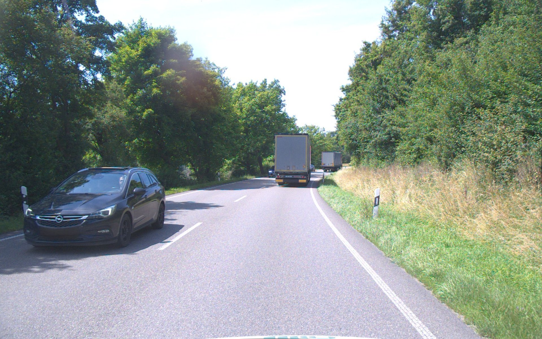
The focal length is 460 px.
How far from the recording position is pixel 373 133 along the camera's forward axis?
33514 millimetres

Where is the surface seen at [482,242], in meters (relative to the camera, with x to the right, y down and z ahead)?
(3.73, 1.30, 8.22)

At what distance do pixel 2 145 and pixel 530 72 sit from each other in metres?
16.4

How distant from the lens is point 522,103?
12901 millimetres

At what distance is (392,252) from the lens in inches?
321

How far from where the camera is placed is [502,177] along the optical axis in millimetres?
13371

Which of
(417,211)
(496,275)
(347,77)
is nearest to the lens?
(496,275)

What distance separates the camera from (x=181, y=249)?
8.50m

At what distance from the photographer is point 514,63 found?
1533 cm

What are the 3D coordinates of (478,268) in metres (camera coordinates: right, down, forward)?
(2.70, 1.28, 6.04)

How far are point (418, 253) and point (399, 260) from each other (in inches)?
14.7

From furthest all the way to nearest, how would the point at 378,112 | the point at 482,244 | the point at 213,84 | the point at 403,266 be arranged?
the point at 213,84
the point at 378,112
the point at 482,244
the point at 403,266

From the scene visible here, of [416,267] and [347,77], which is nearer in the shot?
[416,267]

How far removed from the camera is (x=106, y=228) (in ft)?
29.5

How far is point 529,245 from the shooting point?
7.25 metres

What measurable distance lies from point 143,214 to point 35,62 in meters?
9.91

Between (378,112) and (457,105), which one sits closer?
(457,105)

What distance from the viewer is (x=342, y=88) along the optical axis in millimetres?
60939

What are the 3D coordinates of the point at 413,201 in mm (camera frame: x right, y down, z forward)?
(4473, 1070, 14715)

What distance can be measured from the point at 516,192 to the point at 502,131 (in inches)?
143

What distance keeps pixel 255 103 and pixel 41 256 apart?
54536mm

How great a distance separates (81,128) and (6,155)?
22.2 feet

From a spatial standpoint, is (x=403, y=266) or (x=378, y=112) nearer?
(x=403, y=266)
